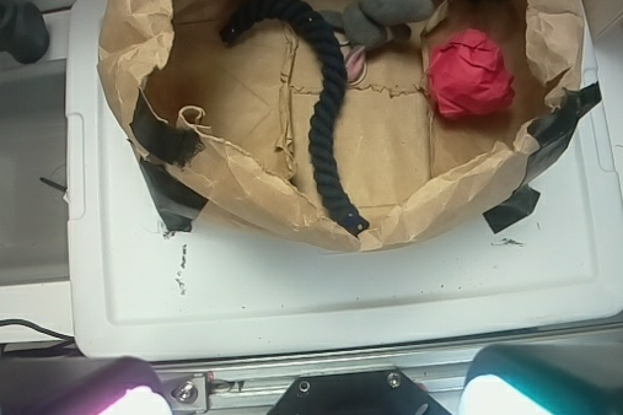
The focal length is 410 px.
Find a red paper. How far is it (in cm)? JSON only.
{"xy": [471, 80], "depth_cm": 25.2}
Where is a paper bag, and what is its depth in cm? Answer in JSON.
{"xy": [243, 127], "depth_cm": 29.6}
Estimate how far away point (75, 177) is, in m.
0.298
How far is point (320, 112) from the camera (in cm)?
28.4
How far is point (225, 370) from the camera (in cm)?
28.0
